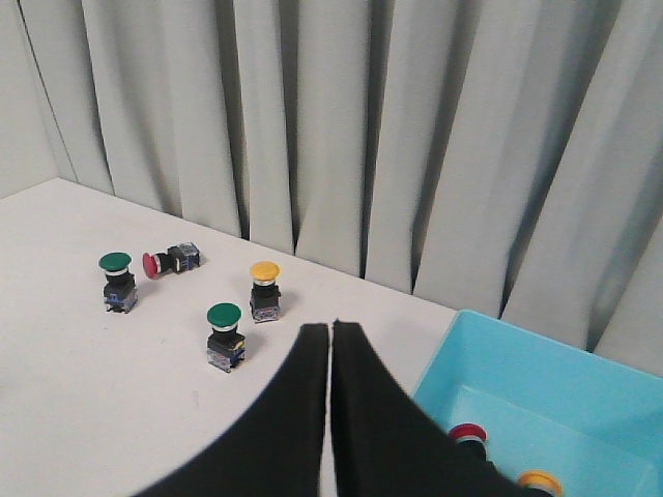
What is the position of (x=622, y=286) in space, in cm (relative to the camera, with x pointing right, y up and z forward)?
(36.0, -6.1, 63.1)

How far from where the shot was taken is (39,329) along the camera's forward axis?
65.3cm

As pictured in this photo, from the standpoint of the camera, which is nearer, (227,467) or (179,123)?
(227,467)

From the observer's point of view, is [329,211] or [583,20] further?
[329,211]

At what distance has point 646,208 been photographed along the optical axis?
573 millimetres

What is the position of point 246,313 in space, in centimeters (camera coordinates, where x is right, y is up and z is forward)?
(-11.4, -10.6, 70.5)

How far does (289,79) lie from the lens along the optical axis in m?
0.696

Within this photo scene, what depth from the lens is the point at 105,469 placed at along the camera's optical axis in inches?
19.54

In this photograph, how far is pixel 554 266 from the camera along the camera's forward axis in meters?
0.620

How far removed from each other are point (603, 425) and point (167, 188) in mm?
752

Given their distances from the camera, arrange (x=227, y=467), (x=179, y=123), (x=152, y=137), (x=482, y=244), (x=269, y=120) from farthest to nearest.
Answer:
1. (x=152, y=137)
2. (x=179, y=123)
3. (x=269, y=120)
4. (x=482, y=244)
5. (x=227, y=467)

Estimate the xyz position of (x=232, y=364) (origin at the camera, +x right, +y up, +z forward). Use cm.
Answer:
(-11.4, -15.3, 60.9)

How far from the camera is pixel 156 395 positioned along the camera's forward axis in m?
0.575

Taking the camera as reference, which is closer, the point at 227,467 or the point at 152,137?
the point at 227,467

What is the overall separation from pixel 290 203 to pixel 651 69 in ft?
1.600

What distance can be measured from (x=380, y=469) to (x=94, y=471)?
0.528 meters

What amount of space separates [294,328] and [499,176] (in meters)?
0.324

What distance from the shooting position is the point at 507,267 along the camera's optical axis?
2.208 feet

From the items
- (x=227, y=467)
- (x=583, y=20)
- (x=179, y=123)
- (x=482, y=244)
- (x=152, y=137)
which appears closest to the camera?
(x=227, y=467)

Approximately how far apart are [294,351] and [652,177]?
0.584 meters

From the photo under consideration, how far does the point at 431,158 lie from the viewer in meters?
0.651

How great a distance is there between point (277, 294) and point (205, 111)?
29.8 centimetres

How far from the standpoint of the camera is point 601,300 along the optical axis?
651 mm
